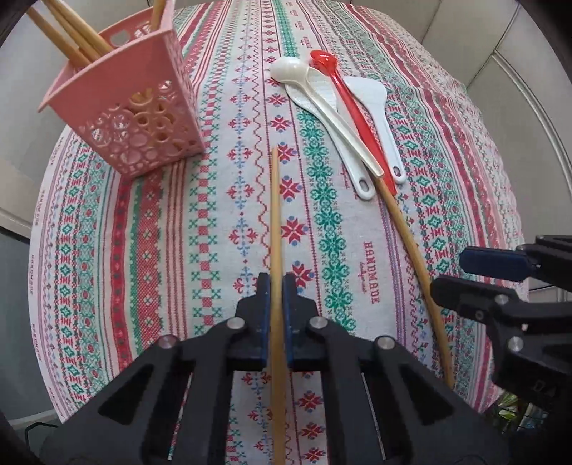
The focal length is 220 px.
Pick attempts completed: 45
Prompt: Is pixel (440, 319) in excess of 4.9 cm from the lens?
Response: Yes.

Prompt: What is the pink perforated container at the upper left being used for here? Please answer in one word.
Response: Storage

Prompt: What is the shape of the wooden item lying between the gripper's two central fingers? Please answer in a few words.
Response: Long, thin and straight

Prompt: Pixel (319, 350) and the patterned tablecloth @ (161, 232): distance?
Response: Approx. 11.6 cm.

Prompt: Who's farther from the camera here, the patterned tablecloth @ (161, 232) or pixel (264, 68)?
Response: Pixel (264, 68).

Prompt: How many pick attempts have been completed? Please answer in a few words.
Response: 45 pick attempts

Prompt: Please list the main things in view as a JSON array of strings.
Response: ["patterned cloth", "pink perforated container", "wooden sticks", "red utensil", "white utensils", "black gripper"]

